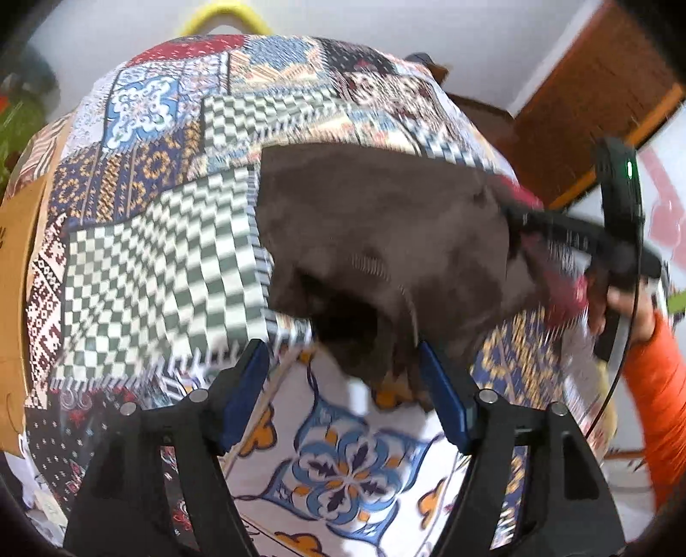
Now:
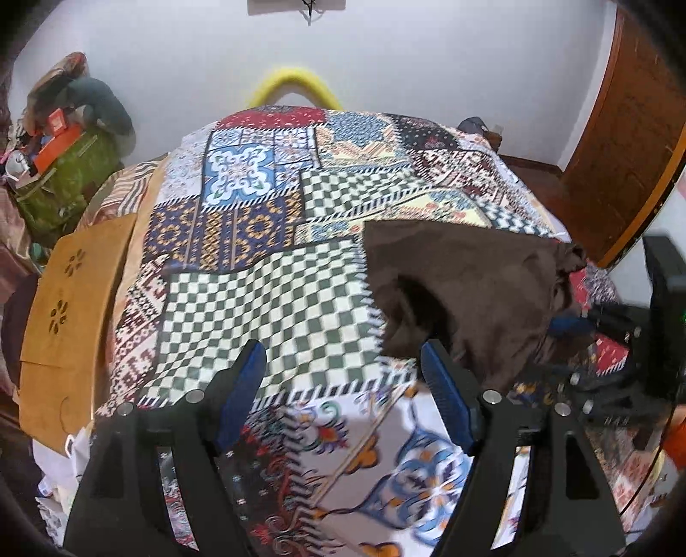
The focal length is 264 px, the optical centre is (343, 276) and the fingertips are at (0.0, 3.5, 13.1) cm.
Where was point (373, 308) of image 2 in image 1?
[259, 249]
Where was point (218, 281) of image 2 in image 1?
[113, 233]
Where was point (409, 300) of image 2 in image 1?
[310, 240]
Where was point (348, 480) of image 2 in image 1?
[245, 464]
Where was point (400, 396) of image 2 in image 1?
[294, 362]
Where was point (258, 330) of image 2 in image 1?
[145, 286]
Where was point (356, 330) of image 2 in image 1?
[239, 277]
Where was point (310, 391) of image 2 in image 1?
[190, 356]
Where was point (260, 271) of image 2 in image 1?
[151, 215]
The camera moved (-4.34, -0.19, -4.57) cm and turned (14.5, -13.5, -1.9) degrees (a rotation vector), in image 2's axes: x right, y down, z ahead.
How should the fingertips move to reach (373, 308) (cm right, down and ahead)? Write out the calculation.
Match in image 1: (259, 249)
Lens distortion: small
Corrected for the turn = (259, 249) rotated by (-14.5, 13.5, 1.9) degrees = (324, 315)
Shift in x = 324 - 373 = -49 px
Pixels from centre = 324 - 343 = -19 px
Depth = (focal length * move right - pixels from centre * move ahead) / shift = (264 * (-4.34) - (-19) * (-4.57)) / (-49) = (-1145.76 - 86.83) / (-49) = -1232.59 / (-49) = 25.2 cm
Right of the camera = (x - centre x) * depth / focal length = (373 - 343) * 25.2 / 264 = 2.9 cm
Down from the camera = (y - centre y) * depth / focal length = (308 - 276) * 25.2 / 264 = 3.1 cm
From the fingertips = (right, down, depth) - fingertips = (2.9, 3.1, 25.2) - (0.0, 3.5, 13.1) = (2.9, -0.4, 12.1) cm
Would closing now pinch that exact spot? no
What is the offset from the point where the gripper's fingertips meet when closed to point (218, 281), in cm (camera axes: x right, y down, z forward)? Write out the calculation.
Match in image 1: (113, 233)
Lens distortion: too large to triangulate
Depth: about 33.4 cm
Right of the camera: about -17.3 cm
Down from the camera: about 0.6 cm
From the fingertips = (right, down, depth) - fingertips = (-17.3, 0.6, 33.4) - (0.0, 3.5, 13.1) = (-17.3, -2.9, 20.3) cm
Would closing now pinch that exact spot? no
